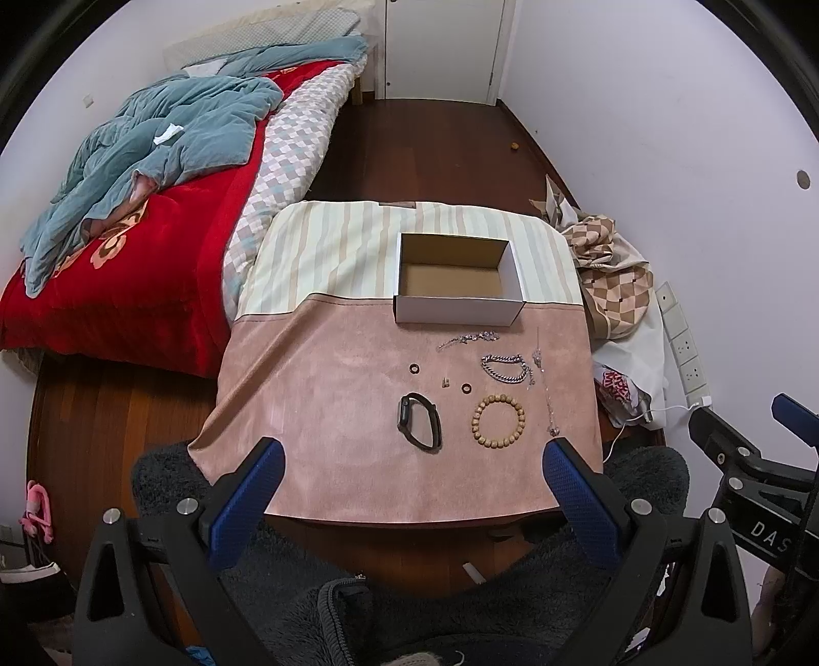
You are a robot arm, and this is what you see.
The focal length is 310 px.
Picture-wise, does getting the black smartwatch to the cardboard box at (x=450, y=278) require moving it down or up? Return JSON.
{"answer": "up"}

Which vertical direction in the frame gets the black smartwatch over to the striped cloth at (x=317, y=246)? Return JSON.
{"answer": "up"}

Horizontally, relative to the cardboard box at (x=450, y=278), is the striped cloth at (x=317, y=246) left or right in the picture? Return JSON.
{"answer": "left"}

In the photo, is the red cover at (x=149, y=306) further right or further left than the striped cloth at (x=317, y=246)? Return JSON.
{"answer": "left"}

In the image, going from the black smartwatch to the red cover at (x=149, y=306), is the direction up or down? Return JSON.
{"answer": "up"}

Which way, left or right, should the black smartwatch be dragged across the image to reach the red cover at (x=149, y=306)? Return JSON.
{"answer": "left"}

